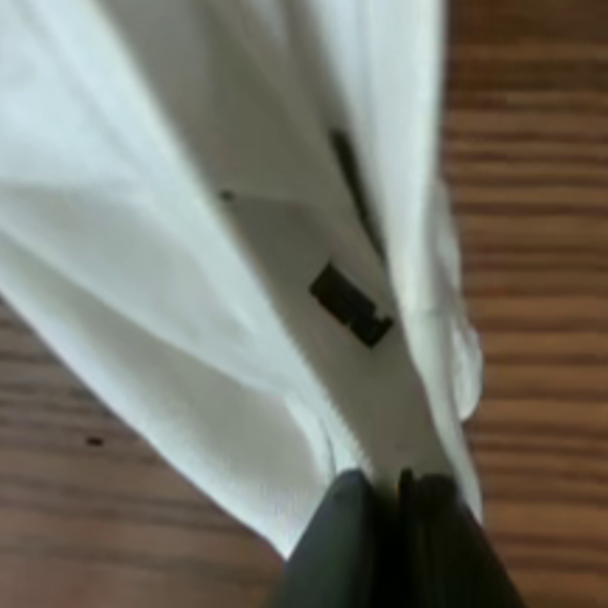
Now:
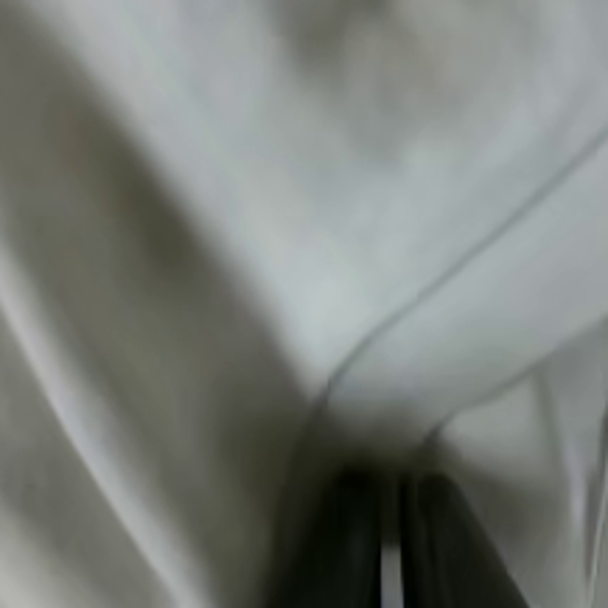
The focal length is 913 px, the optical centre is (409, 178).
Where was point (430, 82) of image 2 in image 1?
out of view
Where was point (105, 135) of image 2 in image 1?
out of view
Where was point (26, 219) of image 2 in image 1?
out of view
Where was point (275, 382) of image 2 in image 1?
out of view
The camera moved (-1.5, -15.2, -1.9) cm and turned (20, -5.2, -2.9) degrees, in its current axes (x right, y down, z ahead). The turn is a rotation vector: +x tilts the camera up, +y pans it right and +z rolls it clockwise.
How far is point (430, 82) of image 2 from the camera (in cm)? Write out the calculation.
In image 1: out of view, so can't triangulate
Estimated depth ≈ 10.1 cm
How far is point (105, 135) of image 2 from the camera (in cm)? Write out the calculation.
In image 1: out of view, so can't triangulate
Estimated depth ≈ 11.4 cm
